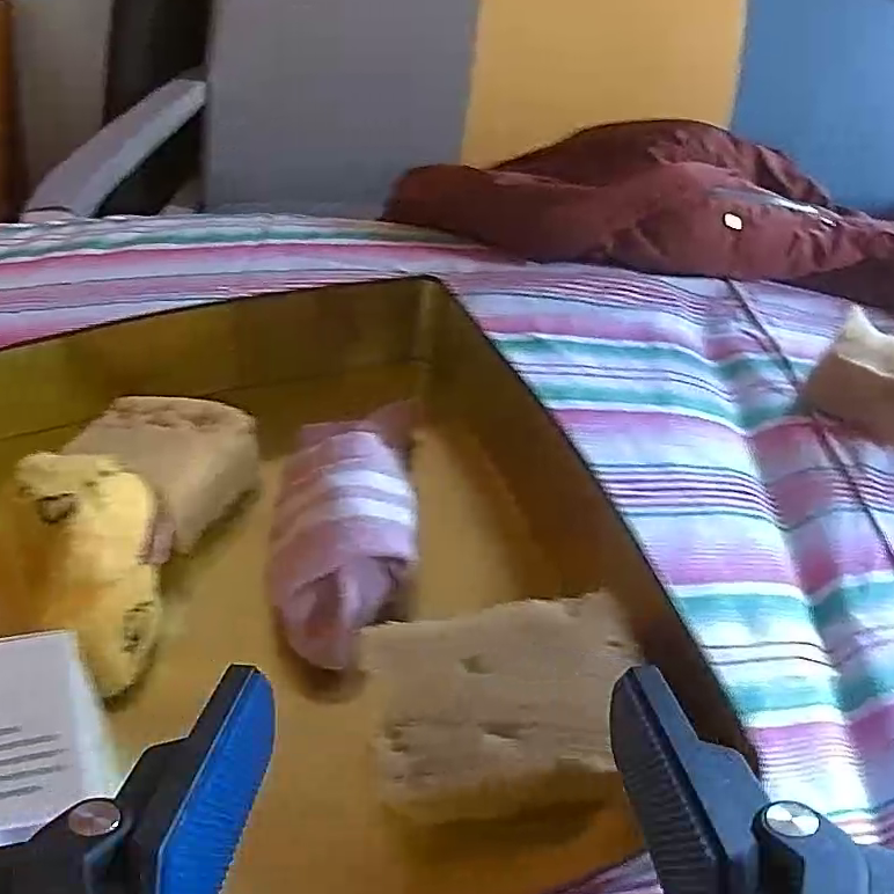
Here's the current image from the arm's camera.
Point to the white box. (5, 734)
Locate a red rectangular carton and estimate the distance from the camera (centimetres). I can't spot any red rectangular carton.
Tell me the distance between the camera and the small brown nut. I can't tell, because I don't see any small brown nut.
